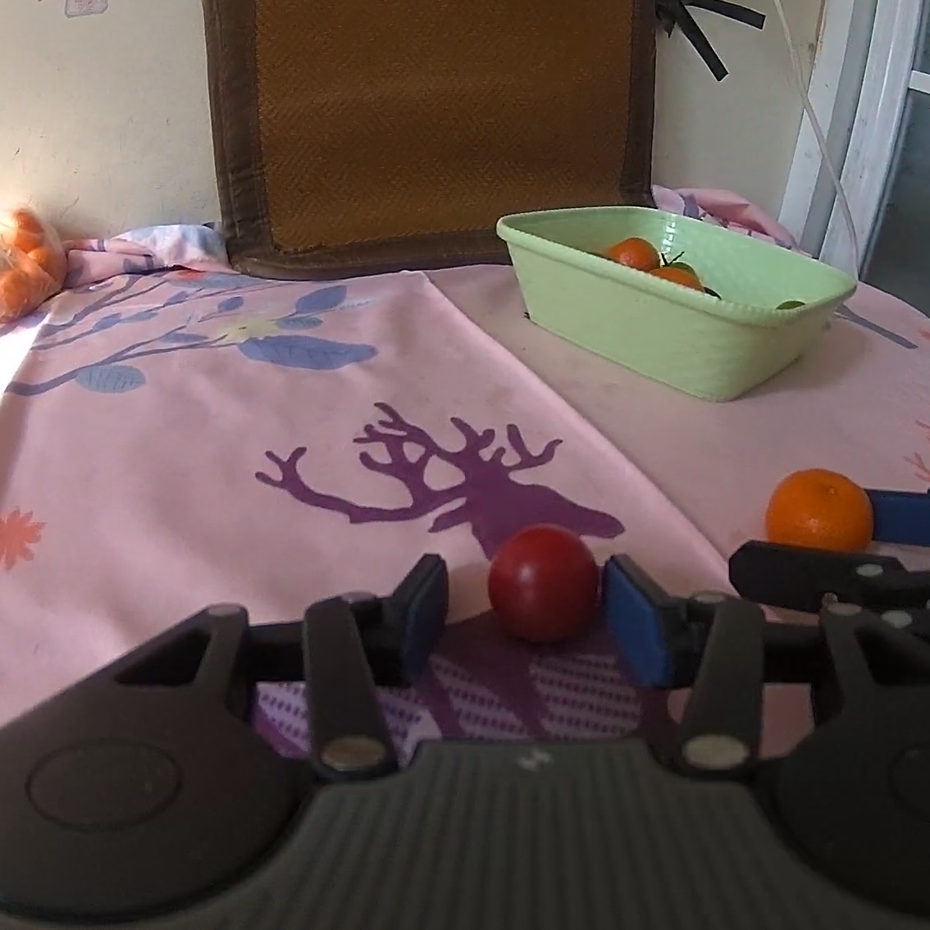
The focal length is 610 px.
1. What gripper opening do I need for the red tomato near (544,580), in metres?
0.027 metres
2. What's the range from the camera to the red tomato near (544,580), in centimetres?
13.9 centimetres
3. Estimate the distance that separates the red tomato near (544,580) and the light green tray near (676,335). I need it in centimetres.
15.7 centimetres
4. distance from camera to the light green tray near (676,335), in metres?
0.263 metres
